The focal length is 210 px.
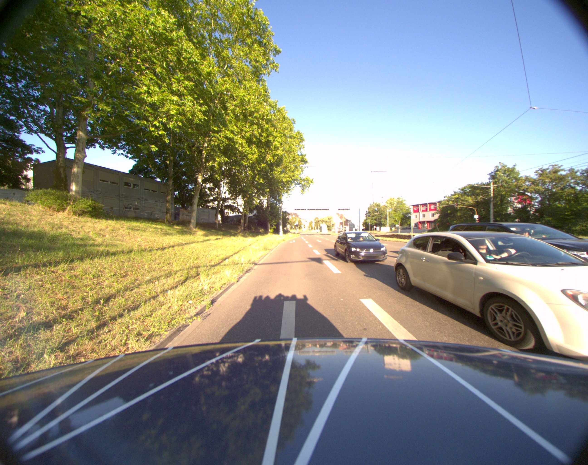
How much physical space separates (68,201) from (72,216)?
2.55 ft

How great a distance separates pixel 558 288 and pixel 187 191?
130ft

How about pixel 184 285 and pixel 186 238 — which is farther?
pixel 186 238

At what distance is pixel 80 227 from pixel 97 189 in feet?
61.5

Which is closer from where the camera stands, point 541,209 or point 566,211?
point 566,211

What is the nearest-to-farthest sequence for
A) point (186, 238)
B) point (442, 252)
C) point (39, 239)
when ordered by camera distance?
point (442, 252), point (39, 239), point (186, 238)

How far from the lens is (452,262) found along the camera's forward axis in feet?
13.7

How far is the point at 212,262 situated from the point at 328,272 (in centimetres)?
577

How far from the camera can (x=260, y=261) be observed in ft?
36.8

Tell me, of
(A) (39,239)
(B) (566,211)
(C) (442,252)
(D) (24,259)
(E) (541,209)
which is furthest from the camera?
(E) (541,209)

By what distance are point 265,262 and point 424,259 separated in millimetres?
8162

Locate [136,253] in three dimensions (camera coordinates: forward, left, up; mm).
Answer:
(8522, 6558, -754)

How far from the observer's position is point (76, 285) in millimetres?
4764

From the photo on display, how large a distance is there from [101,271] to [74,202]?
8.40 meters

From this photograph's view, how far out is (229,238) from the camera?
2252 centimetres

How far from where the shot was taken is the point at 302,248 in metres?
19.3

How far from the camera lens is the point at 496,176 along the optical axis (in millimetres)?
45018

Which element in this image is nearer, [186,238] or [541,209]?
[186,238]

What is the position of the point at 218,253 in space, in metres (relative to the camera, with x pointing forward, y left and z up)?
(12.90, 4.80, -1.17)

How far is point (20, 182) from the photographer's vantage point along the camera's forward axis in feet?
63.2

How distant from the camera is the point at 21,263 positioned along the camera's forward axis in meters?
5.02

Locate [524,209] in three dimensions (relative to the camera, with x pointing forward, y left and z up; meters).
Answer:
(39.71, -44.05, 4.88)

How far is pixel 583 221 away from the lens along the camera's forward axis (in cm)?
3051
